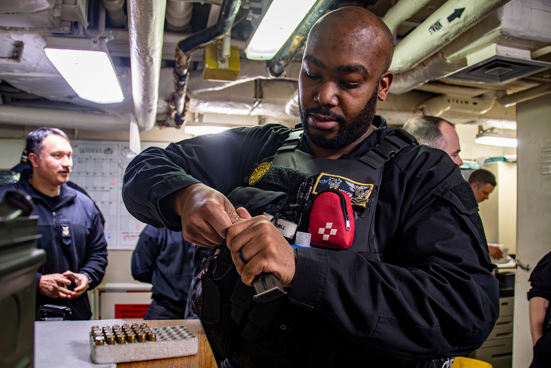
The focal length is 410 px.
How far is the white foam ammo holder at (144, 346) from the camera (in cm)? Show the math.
Opposite edges: (89, 346), (196, 336)
Actual size ~ 25.5 cm
Size in the image = sqrt((196 - 89)**2 + (346 - 336)**2) = 107 px
Depth = focal length * actual size / size in the image = 410 * 25.5 / 107 = 97.7 cm
